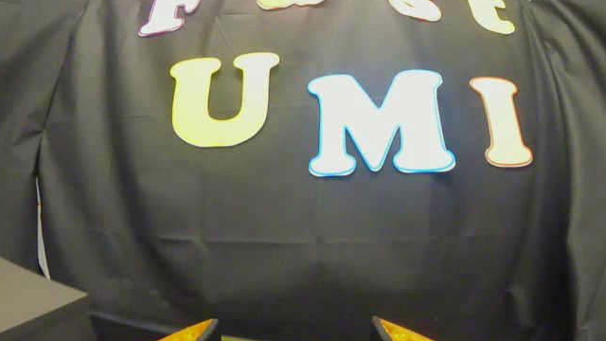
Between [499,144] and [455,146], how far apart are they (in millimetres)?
137

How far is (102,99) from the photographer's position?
0.83m

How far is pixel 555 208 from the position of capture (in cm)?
62.5

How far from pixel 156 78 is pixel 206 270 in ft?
2.20

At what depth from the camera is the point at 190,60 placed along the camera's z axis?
0.86 m

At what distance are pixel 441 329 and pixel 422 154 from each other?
0.52 m

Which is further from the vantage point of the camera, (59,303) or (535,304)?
(535,304)

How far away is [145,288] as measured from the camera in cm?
75.7

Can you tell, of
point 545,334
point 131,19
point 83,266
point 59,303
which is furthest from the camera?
point 131,19

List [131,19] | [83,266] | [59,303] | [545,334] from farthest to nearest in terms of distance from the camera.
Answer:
1. [131,19]
2. [83,266]
3. [545,334]
4. [59,303]

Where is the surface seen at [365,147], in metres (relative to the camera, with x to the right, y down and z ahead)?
(0.149, -0.066, 0.737)

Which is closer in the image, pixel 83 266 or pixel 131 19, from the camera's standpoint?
pixel 83 266

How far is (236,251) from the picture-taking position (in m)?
0.74

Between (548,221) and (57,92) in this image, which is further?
(57,92)

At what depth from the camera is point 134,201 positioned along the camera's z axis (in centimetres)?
79.2

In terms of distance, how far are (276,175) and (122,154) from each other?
47.6cm

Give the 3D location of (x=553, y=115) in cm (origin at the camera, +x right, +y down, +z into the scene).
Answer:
(73.6, -21.7, 68.4)

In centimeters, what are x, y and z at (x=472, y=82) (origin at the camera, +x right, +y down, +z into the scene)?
(47.1, -29.6, 74.8)

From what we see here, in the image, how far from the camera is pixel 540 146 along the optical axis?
2.300 ft

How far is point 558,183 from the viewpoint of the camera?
63.3 cm

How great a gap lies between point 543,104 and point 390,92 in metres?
0.50

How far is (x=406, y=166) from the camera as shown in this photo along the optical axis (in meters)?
0.71

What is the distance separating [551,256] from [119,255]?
1226mm
